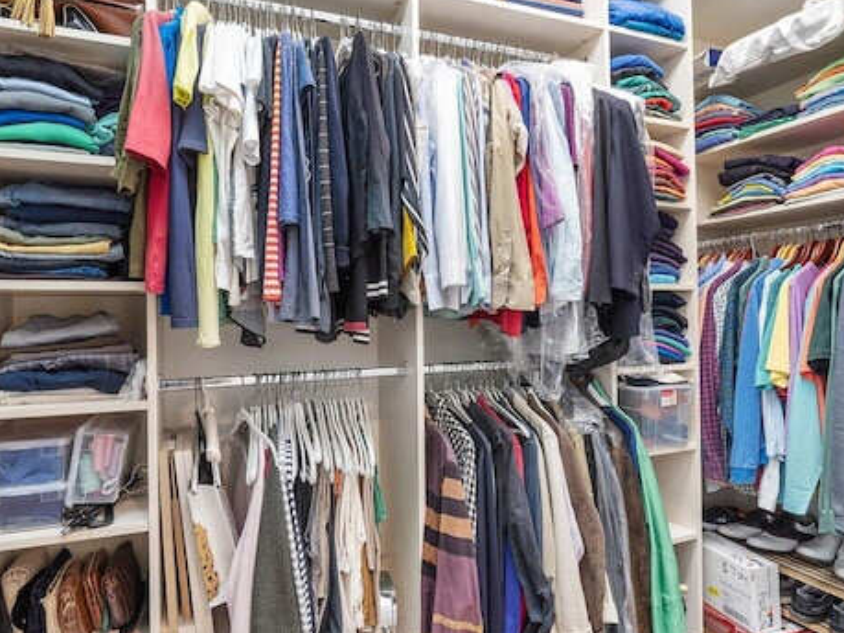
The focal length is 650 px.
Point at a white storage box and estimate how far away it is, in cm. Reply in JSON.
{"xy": [740, 584], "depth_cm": 223.3}
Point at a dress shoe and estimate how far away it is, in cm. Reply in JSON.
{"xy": [784, 534], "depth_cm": 237.3}
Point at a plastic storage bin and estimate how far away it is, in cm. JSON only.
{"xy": [24, 453], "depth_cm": 162.0}
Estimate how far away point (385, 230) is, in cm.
155.6
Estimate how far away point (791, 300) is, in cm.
207.0
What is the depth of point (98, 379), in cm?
165.4
